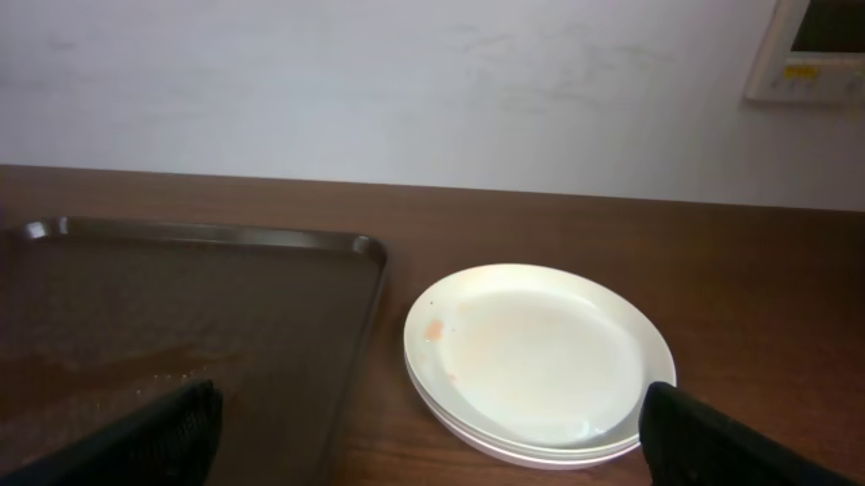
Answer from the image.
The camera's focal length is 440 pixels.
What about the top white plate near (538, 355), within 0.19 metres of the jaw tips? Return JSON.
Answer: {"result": false}
